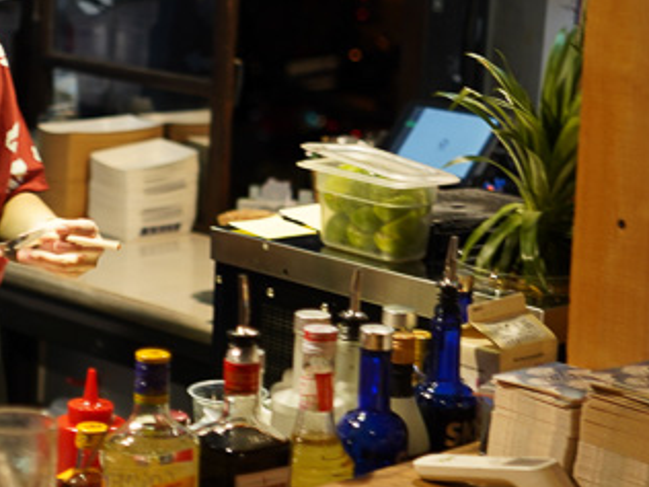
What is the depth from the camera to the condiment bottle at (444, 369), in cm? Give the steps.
Edge pixels: (449, 240), (461, 446)
Real size across the line of sight ~ 26.7 cm
Apparent size = sqrt((461 - 449)**2 + (446 - 240)**2) = 206 px
Focal length ~ 1900 px
Depth = focal length * real size / apparent size = 1900 * 26.7 / 206 = 246.3 cm
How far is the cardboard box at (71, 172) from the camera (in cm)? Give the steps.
Edge pixels: (37, 130), (163, 130)
Real size across the line of sight ~ 30.8 cm
Apparent size = 163 - 37 = 126 px
Depth = focal length * real size / apparent size = 1900 * 30.8 / 126 = 464.4 cm
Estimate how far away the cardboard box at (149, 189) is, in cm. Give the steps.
Edge pixels: (88, 189), (198, 189)
Real size across the line of sight ~ 26.5 cm
Apparent size = 198 - 88 = 110 px
Depth = focal length * real size / apparent size = 1900 * 26.5 / 110 = 457.7 cm
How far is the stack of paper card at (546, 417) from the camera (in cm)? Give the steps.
Edge pixels: (548, 363), (528, 457)
Real size across the line of sight ~ 11.7 cm
Apparent size = sqrt((548 - 528)**2 + (457 - 363)**2) = 96 px
Depth = focal length * real size / apparent size = 1900 * 11.7 / 96 = 231.6 cm
